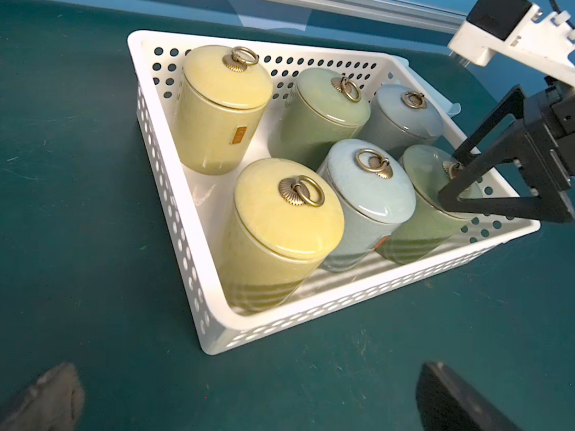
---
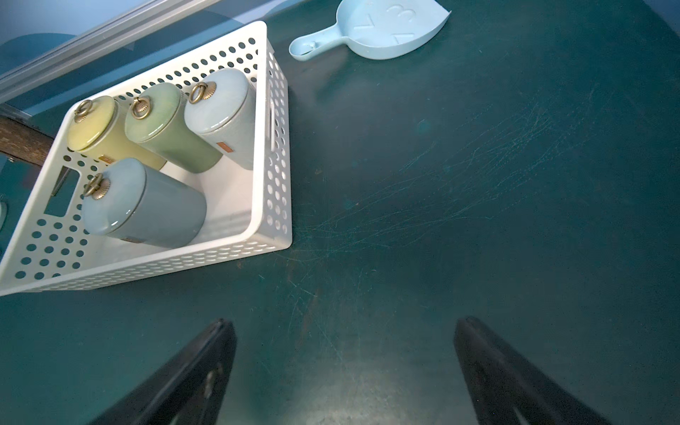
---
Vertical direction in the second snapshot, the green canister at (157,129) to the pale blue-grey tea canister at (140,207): down.
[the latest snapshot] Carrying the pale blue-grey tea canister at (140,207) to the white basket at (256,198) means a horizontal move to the right in the frame.
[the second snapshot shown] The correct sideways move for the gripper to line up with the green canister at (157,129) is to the left.
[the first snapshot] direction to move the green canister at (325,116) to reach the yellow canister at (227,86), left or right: left
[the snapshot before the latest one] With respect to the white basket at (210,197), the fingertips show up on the right side of the frame.
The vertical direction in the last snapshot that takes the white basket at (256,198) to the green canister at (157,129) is up.
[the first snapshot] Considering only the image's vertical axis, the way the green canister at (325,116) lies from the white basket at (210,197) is up.
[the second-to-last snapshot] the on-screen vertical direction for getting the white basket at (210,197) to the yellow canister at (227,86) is up
